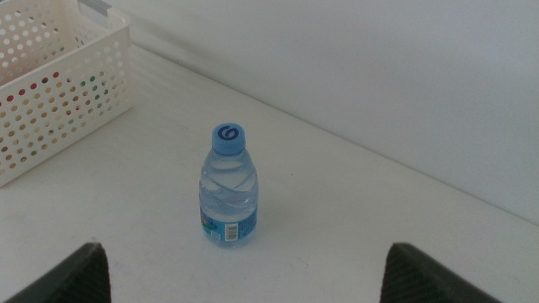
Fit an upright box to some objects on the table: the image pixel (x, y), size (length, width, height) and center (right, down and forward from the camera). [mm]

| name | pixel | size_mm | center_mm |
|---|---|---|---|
| clear plastic water bottle | [228, 183] | [56, 39, 167] | [-43, 51, 467] |

